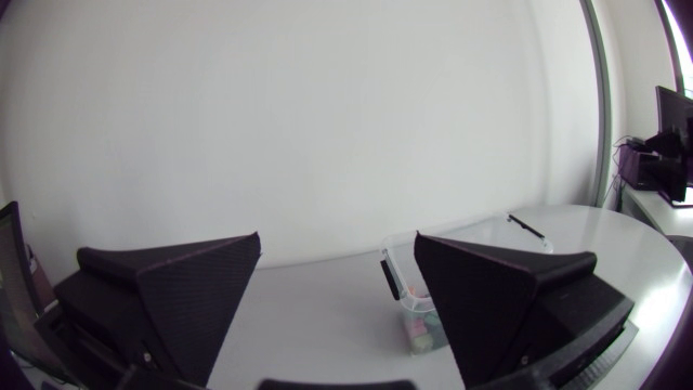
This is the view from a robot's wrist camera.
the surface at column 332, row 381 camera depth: 0.311 metres.
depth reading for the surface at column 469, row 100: 0.643 metres.
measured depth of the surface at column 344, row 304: 0.508 metres.
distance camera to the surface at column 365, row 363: 0.343 metres.
